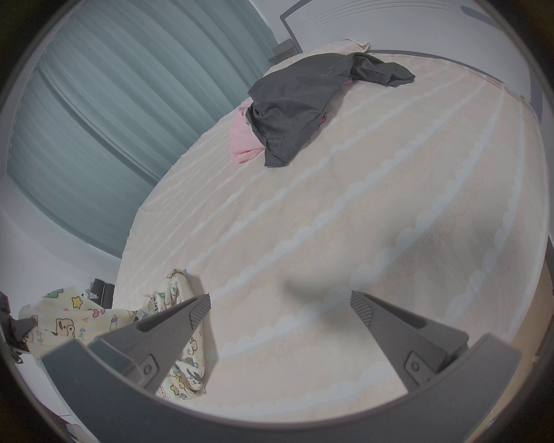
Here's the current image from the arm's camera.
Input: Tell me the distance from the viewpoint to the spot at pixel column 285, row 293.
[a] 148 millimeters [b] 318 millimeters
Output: a
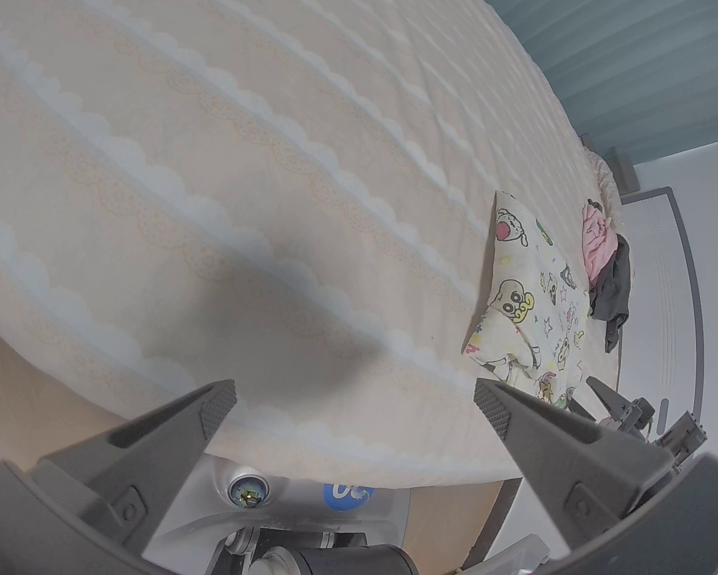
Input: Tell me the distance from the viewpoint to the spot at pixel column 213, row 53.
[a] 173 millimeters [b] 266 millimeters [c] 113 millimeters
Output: c
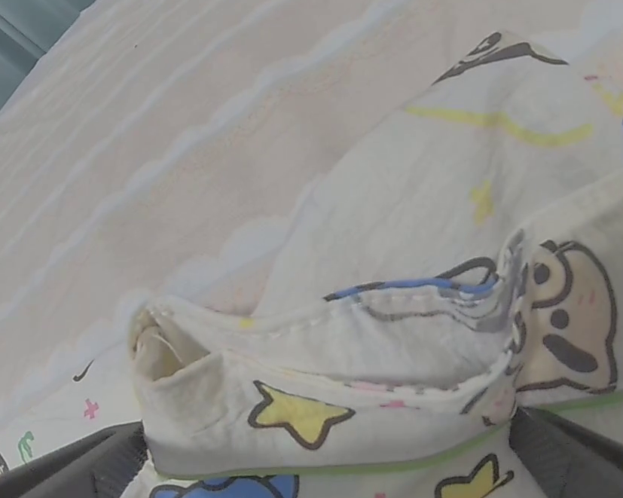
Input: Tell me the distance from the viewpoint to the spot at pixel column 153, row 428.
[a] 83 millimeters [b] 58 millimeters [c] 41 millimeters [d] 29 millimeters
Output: a
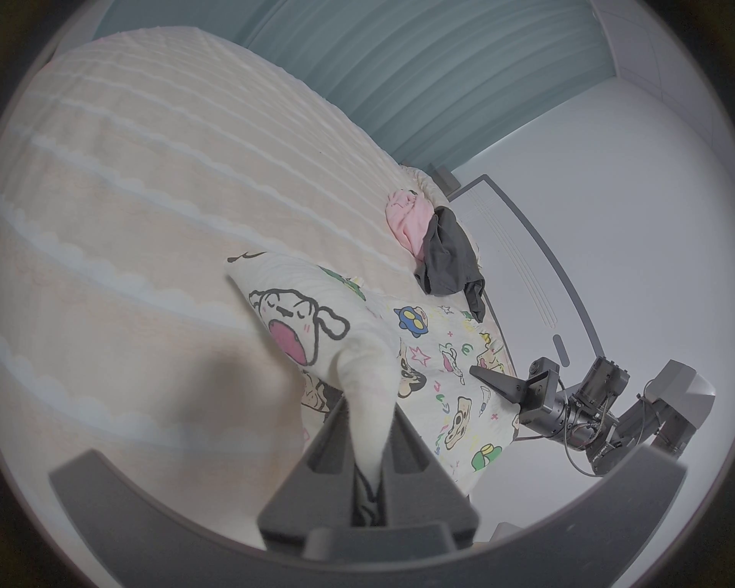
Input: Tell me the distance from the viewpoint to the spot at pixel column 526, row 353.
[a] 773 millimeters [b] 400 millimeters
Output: a
